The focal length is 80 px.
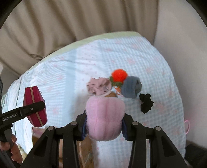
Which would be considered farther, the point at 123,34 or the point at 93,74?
the point at 123,34

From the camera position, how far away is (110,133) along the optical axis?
0.081 meters

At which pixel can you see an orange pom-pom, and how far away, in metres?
[119,75], 0.330 metres

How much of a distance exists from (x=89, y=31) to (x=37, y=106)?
2.428 feet

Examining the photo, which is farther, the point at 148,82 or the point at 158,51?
the point at 158,51

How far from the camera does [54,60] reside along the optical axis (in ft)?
1.850

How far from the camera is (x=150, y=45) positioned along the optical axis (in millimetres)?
438

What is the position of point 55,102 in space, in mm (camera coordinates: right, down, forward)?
(-278, 86, 394)

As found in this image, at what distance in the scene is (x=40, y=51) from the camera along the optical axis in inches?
23.10

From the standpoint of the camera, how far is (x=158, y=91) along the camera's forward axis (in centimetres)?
31.0

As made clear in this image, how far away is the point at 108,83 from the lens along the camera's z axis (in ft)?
1.192

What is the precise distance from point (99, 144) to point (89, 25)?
0.855 m

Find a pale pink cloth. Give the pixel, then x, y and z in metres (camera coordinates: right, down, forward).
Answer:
[99,85], at (-0.020, -0.009, 0.345)

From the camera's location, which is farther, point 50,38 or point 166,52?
point 50,38

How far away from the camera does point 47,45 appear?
57.7 centimetres

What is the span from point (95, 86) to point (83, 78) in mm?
114

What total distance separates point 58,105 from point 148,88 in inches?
18.58

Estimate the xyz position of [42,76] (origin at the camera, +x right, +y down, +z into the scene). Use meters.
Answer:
(-0.513, -0.093, 0.519)

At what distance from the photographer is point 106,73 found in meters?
0.407

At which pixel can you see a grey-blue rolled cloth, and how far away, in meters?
(131,87), 0.286 meters

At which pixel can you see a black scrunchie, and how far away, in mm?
[146,103], 278 mm
